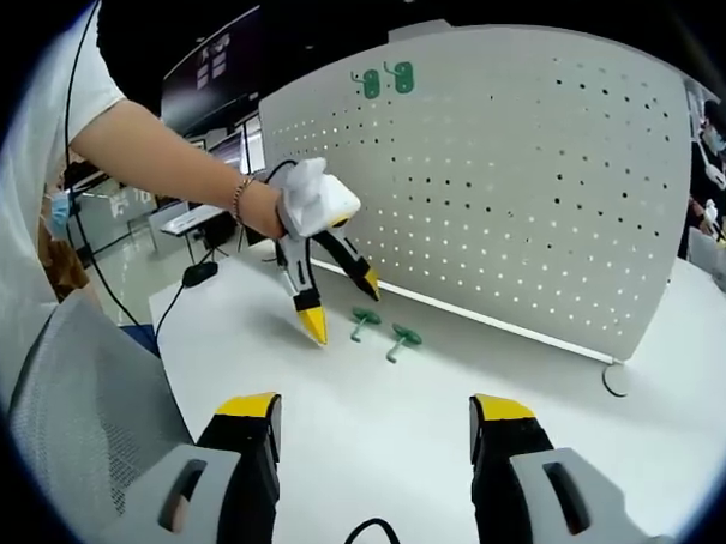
Length of the straight line joining pixel (450, 368) and the white perforated pegboard panel located at (513, 164)? Reply in plain English. Answer: Best guess: 232 millimeters.
Estimate depth: the white perforated pegboard panel located at (513, 164). Reply in plain English. Answer: 215 millimeters, roughly.
I'm wondering how far pixel (299, 368) is from pixel (207, 373). Reply in plain English. Answer: Just about 131 millimeters.
Does pixel (207, 373) lie beyond 500 millimeters of the camera? (yes/no) Answer: No
